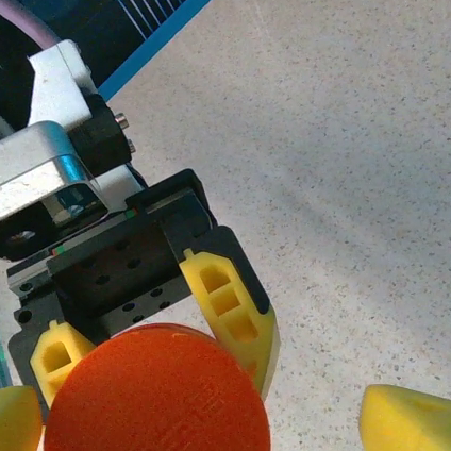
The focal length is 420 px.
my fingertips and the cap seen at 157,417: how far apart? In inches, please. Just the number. 0.4
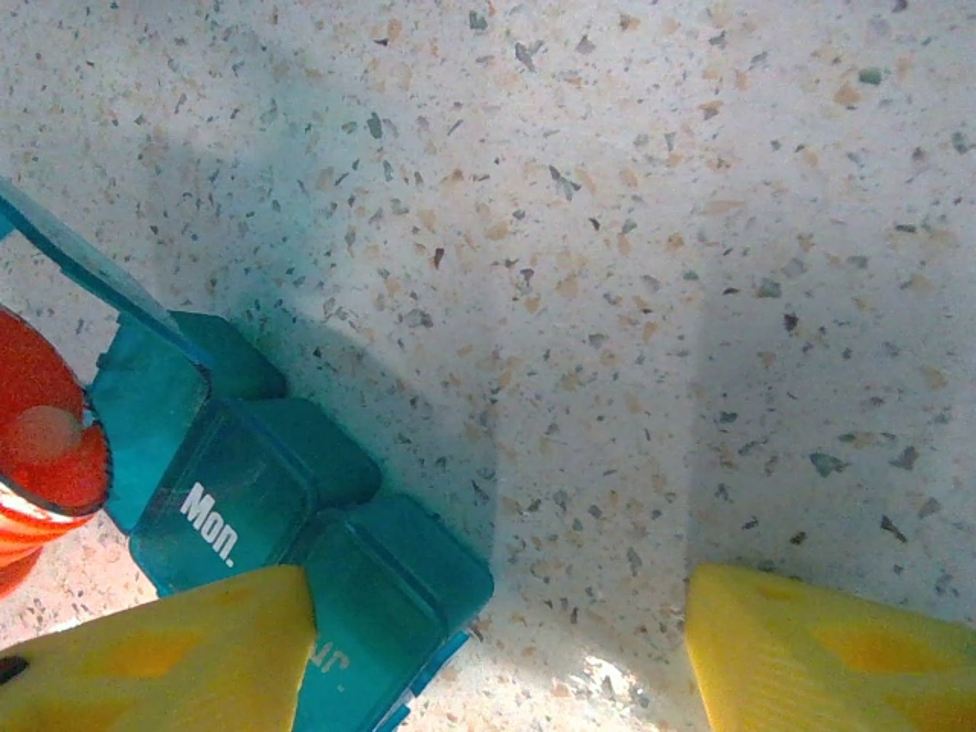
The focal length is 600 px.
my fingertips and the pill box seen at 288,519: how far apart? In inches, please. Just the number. 1.4
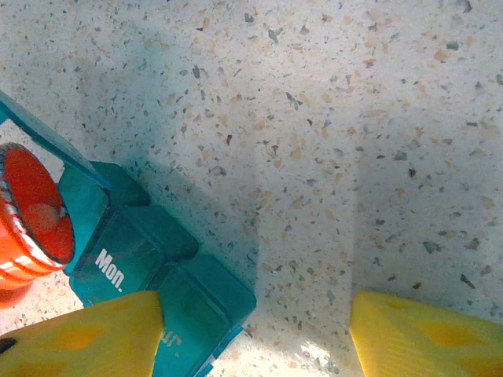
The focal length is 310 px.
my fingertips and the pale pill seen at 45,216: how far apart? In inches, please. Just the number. 2.6
